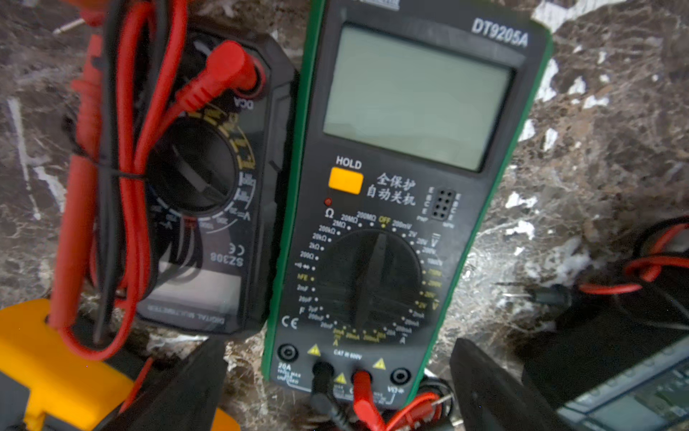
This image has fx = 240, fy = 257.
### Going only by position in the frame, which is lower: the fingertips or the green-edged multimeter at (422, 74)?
the fingertips

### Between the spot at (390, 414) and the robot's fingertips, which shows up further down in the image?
the spot at (390, 414)

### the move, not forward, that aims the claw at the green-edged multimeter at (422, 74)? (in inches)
1.2 to the right, 3.6 up

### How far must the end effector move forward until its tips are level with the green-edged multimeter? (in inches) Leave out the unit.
1.3

